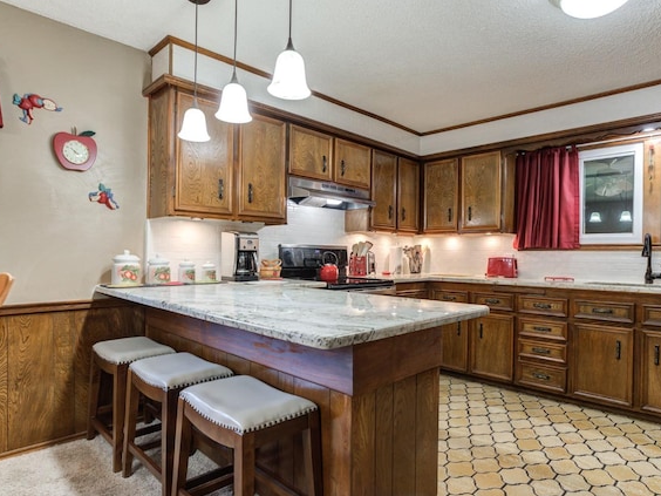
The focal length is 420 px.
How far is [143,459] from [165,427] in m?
0.33

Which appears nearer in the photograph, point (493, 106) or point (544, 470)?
point (544, 470)

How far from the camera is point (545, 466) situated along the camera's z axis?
224 cm

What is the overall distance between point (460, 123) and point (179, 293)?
3.32 m

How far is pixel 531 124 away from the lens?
3863 millimetres

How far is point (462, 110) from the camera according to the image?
3.92m

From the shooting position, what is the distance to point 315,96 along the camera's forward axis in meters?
3.59

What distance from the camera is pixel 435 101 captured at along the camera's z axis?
3.69 m

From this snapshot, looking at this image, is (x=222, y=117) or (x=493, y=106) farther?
(x=493, y=106)

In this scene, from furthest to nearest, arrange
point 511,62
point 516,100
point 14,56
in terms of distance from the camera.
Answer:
1. point 516,100
2. point 511,62
3. point 14,56

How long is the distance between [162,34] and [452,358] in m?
3.49

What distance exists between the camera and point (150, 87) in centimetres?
278

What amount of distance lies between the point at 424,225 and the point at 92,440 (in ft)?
11.6

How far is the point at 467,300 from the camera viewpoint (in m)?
3.82

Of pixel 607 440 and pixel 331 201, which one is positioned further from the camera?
pixel 331 201

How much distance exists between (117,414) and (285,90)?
1.81 m

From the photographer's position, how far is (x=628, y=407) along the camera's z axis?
2.92m

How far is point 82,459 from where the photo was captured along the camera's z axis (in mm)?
2332

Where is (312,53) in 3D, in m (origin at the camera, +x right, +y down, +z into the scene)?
(-0.12, -1.33, 2.85)

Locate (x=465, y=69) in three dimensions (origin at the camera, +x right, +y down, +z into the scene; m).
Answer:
(1.00, -1.31, 3.03)

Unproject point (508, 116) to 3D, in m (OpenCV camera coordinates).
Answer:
(1.73, -1.27, 3.99)

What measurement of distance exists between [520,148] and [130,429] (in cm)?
384

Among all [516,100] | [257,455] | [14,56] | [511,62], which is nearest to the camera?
[257,455]
